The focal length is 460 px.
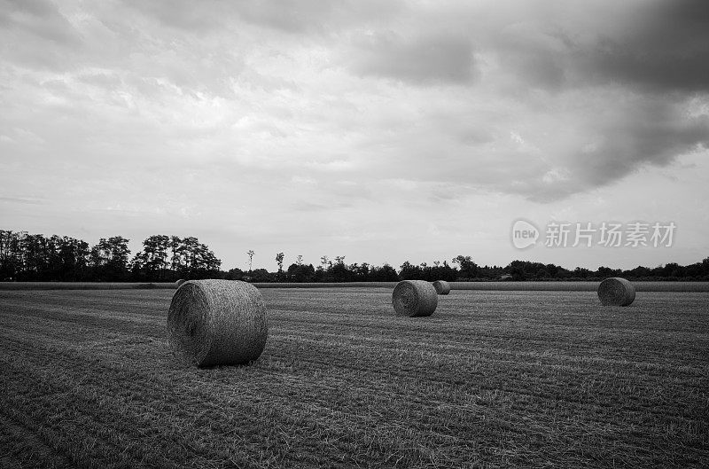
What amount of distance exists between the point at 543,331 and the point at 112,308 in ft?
65.8

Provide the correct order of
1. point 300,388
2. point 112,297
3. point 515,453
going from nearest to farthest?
point 515,453 → point 300,388 → point 112,297

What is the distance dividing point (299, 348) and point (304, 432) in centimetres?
555

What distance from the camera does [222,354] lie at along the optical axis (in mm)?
9070

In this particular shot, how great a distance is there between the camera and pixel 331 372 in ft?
27.3

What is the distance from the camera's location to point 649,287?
150 ft

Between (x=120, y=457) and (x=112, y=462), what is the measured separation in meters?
0.09

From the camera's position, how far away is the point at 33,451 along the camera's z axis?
15.9 ft

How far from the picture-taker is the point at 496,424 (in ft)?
18.5

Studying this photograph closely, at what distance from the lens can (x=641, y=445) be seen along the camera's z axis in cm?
501

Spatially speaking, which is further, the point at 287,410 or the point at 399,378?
the point at 399,378

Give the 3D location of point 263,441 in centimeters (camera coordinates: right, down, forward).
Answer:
(-101, 231, 511)

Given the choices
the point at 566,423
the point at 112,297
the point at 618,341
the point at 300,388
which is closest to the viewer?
the point at 566,423

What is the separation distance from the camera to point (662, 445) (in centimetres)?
500

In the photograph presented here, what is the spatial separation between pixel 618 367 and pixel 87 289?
195 ft

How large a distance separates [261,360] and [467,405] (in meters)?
4.81

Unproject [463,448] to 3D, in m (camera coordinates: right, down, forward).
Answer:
(1.18, 2.30, 4.94)

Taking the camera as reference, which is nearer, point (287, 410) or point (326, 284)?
point (287, 410)

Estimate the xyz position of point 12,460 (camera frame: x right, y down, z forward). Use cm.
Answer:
(-348, 231, 467)

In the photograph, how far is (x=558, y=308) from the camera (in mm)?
22484

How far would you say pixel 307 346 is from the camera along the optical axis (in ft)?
36.8

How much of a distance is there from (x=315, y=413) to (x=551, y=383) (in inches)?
163
